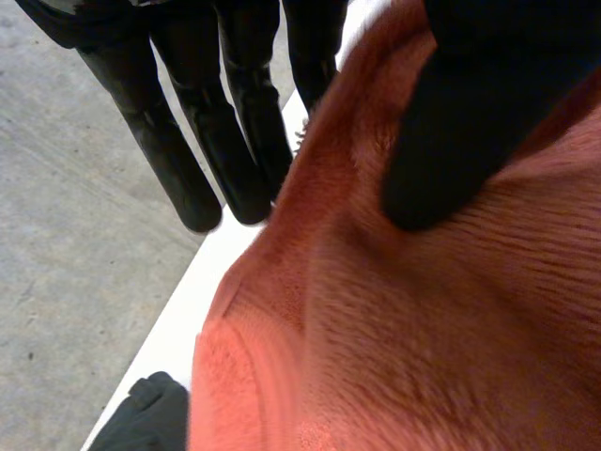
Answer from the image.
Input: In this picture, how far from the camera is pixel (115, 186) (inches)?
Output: Looks like 19.4 inches.
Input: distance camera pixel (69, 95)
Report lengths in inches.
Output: Approximately 19.0 inches.
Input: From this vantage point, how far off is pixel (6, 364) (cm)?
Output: I'd say 39.1 centimeters.
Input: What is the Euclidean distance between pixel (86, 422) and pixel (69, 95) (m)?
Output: About 0.408 meters apart.
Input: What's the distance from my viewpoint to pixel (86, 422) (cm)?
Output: Roughly 42.0 centimeters.
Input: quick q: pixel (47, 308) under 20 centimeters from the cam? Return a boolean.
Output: false
